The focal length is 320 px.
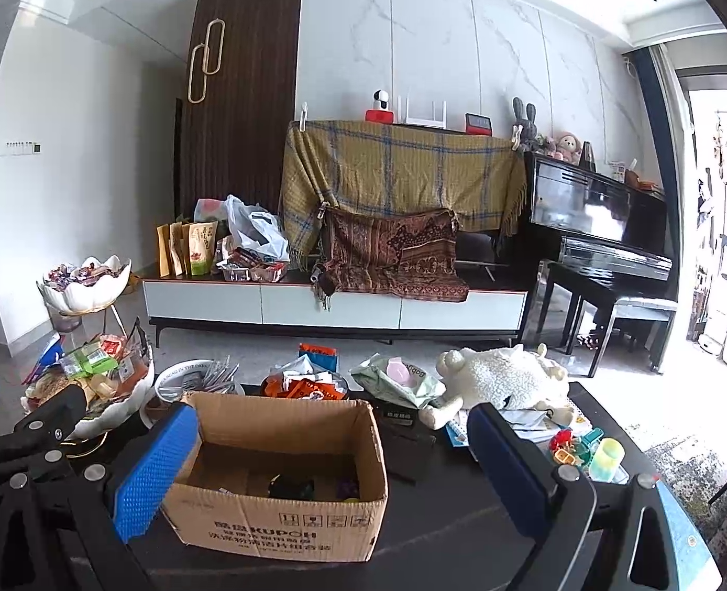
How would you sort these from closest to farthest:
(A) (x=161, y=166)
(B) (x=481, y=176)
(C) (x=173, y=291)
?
(C) (x=173, y=291)
(B) (x=481, y=176)
(A) (x=161, y=166)

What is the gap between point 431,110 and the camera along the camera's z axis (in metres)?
1.582

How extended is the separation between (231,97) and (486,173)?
1.470 metres

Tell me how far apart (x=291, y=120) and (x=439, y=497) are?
177.4cm

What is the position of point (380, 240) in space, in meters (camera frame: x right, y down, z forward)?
(0.088, -0.277, 1.618)

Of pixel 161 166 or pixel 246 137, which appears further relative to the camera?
pixel 161 166

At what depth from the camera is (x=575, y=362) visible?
5.399ft

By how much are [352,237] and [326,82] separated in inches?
36.19

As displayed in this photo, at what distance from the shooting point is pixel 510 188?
153.8 cm

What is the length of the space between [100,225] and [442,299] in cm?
281.3

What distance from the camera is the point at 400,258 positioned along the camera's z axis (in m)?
1.661

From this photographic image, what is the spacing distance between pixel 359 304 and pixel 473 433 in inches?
54.22

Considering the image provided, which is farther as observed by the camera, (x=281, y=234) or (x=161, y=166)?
(x=161, y=166)

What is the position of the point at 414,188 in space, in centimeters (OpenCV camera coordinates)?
(26.3, -53.4, 154.8)

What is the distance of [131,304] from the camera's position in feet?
6.820

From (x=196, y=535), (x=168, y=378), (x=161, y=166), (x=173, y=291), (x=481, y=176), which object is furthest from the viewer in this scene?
(x=161, y=166)

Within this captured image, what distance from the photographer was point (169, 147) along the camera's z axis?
122.08 inches

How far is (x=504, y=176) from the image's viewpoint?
154.1cm

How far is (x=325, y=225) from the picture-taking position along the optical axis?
156.6 centimetres

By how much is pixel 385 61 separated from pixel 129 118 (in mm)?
2532

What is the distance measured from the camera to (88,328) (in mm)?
1670

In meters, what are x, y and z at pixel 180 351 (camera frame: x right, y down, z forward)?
(-0.962, 0.292, 1.487)
